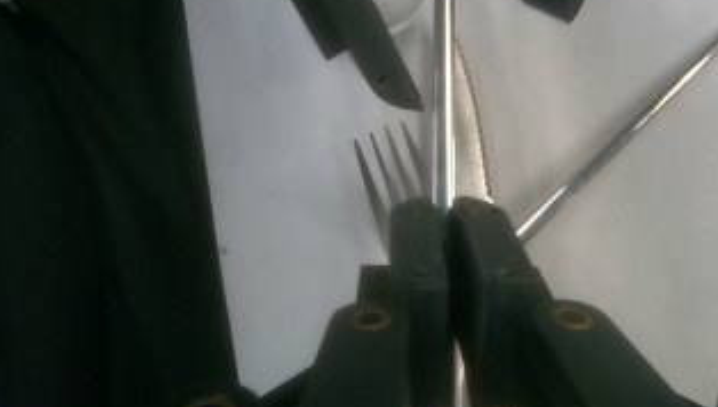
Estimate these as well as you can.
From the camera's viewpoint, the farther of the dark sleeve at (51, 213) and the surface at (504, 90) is the dark sleeve at (51, 213).
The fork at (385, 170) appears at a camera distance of 17.9 cm.
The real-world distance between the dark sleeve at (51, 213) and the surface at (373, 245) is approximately 14.9 cm.
